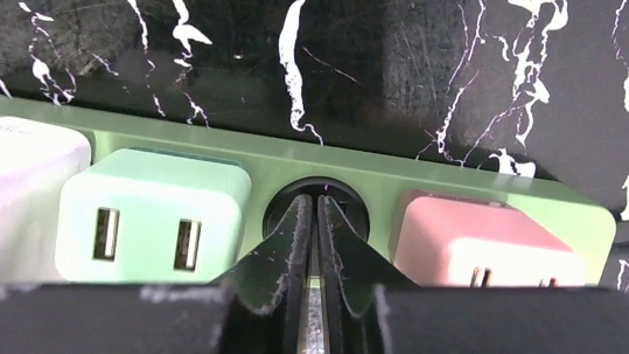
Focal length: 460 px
Question: Suppose the mint-green plug at pixel [152, 219] moved straight down the image without any sideways drift. Would it end up in the left half of the frame?
Answer: Yes.

Question: Drawing a vertical line through the mint-green plug at pixel [152, 219], how many of the long green power strip at pixel [430, 168] and the mint-green plug at pixel [152, 219] lie strictly to its left in the picture: none or one?
Answer: None.

Question: With depth measured from the camera, does `depth(the long green power strip at pixel [430, 168]) > depth(the pink plug at pixel [482, 237])` hold?
Answer: Yes.

